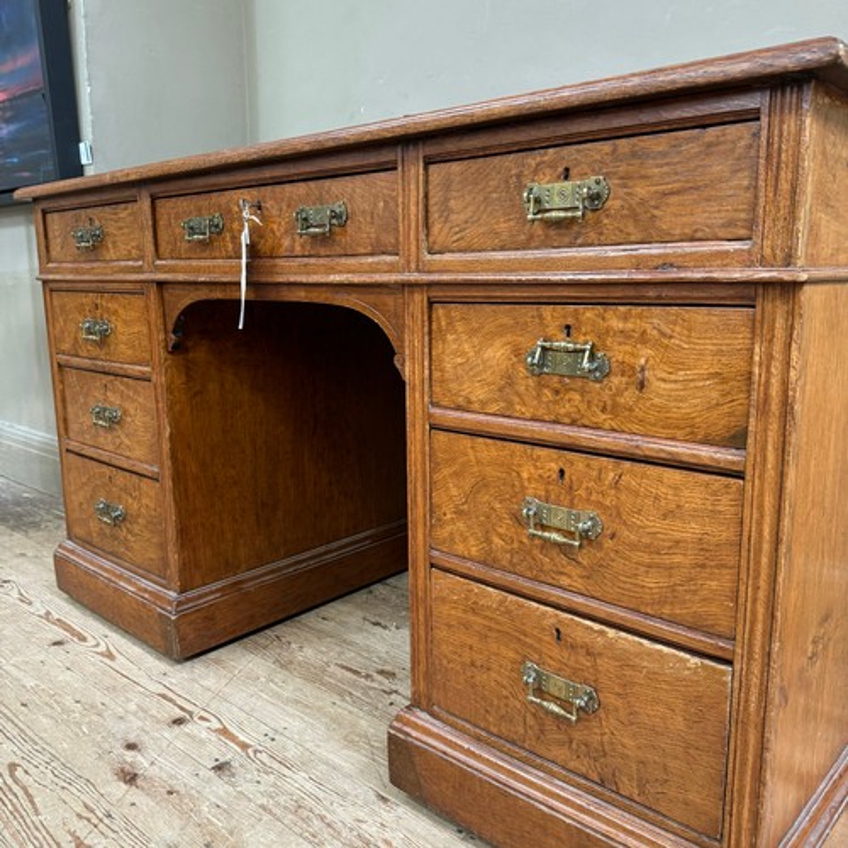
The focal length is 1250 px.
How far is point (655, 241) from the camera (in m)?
1.214
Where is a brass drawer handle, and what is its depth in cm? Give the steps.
Location: (560, 521)
Endpoints: (521, 513), (601, 531)
Span in pixels = sqrt((601 - 521)**2 + (531 - 513)**2) = 82 px
Real span ~ 8.7 cm
Depth = focal length * real span / span in pixels = 1250 * 8.7 / 82 = 132.6 cm
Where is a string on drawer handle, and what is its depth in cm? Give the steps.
Location: (246, 246)
Endpoints: (239, 328), (250, 200)
Span in pixels = sqrt((250 - 239)**2 + (328 - 200)**2) = 128 px
Real span ~ 16.6 cm
Depth = focal length * real span / span in pixels = 1250 * 16.6 / 128 = 162.1 cm
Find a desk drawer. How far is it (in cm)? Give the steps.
Location: (633, 204)
Endpoints: (426, 211), (755, 177)
Span in pixels = sqrt((755 - 426)**2 + (211 - 177)**2) = 331 px
Real span ~ 32.5 cm
Depth = focal length * real span / span in pixels = 1250 * 32.5 / 331 = 122.7 cm
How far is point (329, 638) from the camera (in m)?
2.002
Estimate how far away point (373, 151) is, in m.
1.439
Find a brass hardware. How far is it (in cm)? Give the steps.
Location: (565, 199)
Endpoints: (524, 206), (608, 190)
Span in pixels = sqrt((608 - 524)**2 + (206 - 190)**2) = 86 px
Real span ~ 8.5 cm
Depth = focal length * real span / span in pixels = 1250 * 8.5 / 86 = 123.5 cm
